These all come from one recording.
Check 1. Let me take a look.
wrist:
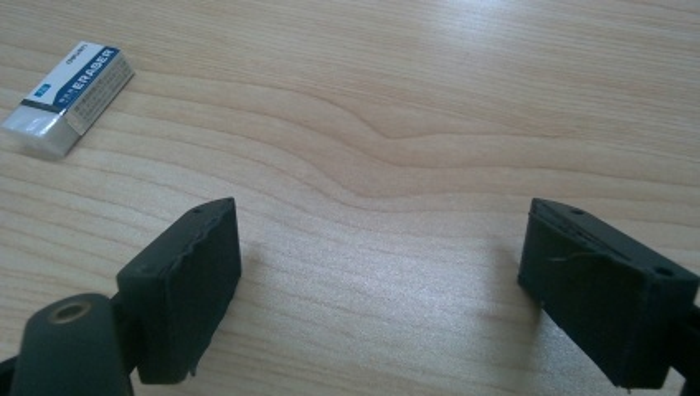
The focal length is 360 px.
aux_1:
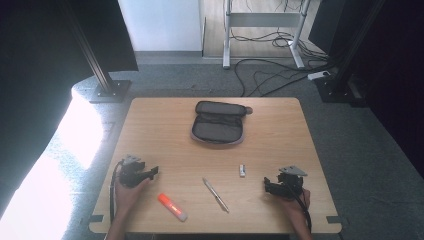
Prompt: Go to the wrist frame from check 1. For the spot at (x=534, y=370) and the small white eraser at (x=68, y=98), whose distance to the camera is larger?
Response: the small white eraser at (x=68, y=98)

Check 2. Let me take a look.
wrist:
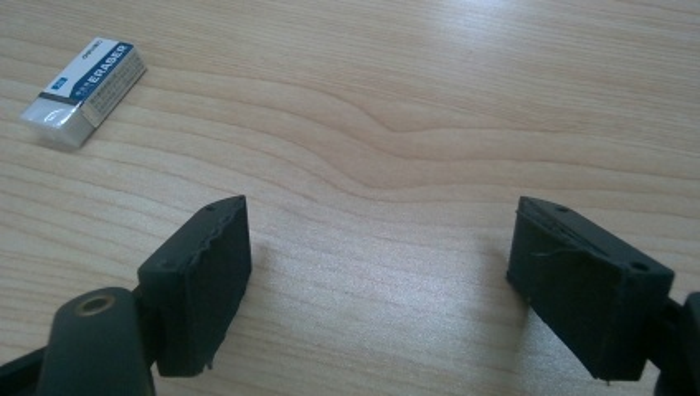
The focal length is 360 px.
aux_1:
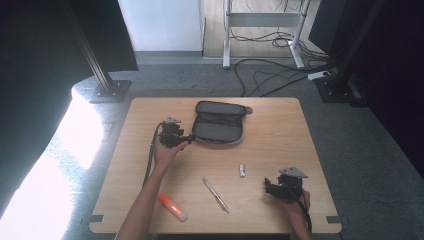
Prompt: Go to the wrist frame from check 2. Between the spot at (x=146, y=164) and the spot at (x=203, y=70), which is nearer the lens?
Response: the spot at (x=146, y=164)

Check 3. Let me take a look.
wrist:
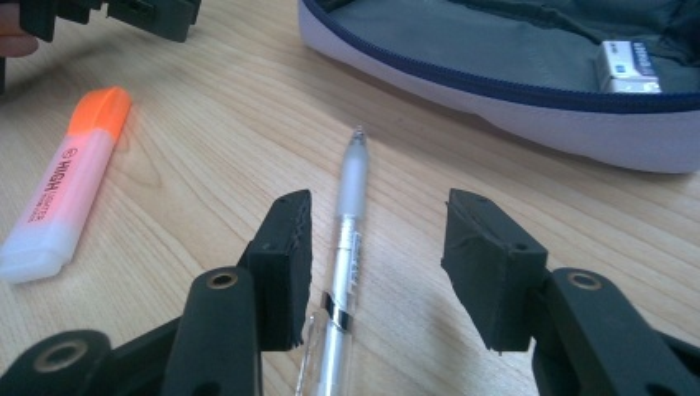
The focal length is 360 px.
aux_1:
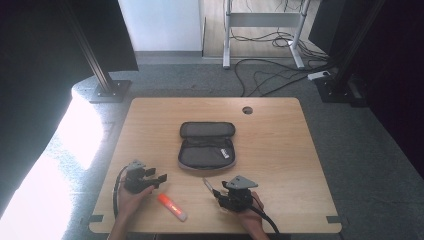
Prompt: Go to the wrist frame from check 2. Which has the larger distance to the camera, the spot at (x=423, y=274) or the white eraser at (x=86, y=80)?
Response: the white eraser at (x=86, y=80)

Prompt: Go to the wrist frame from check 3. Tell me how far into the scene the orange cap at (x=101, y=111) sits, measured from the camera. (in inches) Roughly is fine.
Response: 8 in

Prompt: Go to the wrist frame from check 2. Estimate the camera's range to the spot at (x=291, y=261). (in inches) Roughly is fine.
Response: 4 in

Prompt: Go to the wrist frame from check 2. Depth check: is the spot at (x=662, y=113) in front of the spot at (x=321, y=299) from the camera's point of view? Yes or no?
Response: no

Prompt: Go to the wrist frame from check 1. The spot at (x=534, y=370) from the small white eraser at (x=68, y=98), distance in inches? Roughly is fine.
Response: 6 in

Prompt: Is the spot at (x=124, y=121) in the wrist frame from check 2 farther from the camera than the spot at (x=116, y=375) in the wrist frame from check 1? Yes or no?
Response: yes

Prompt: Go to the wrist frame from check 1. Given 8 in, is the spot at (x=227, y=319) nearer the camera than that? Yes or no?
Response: yes

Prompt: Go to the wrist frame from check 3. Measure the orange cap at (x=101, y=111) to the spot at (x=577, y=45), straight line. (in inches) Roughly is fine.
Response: 10 in

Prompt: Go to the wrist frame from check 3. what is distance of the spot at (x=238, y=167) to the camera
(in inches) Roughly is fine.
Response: 7 in

